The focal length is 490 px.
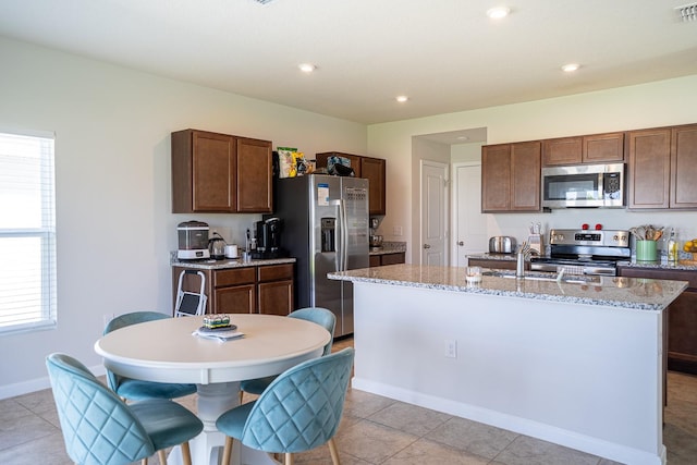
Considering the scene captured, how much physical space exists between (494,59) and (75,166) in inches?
135

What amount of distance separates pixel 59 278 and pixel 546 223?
4657 mm

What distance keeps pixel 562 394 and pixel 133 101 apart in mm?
3947

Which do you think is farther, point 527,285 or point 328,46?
point 328,46

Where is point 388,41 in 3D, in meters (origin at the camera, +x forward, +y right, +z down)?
(3.57, 0.29, -1.38)

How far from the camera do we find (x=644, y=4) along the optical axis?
2.98 meters

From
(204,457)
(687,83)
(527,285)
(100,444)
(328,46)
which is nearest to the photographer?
(100,444)

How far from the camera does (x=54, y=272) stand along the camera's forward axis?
3.80 metres

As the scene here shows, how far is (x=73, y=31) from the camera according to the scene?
336cm

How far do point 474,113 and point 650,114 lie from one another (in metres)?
1.82

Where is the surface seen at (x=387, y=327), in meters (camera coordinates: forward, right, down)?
(3.51, 0.28, 0.67)

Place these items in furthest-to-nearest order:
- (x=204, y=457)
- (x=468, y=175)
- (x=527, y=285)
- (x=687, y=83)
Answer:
1. (x=468, y=175)
2. (x=687, y=83)
3. (x=527, y=285)
4. (x=204, y=457)

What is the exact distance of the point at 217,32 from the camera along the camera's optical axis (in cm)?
337

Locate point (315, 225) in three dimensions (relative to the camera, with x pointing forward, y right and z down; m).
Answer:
(4.87, -0.33, -0.06)

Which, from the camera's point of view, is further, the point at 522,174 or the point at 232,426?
the point at 522,174

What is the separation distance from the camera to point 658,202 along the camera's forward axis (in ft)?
14.4

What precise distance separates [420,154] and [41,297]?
15.2 ft

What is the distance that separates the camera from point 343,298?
5223mm

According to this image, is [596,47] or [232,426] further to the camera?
[596,47]

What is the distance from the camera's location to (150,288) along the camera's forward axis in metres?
4.38

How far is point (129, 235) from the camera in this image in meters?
4.21

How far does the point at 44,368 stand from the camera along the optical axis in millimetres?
3740

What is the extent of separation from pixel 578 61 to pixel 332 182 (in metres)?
2.44
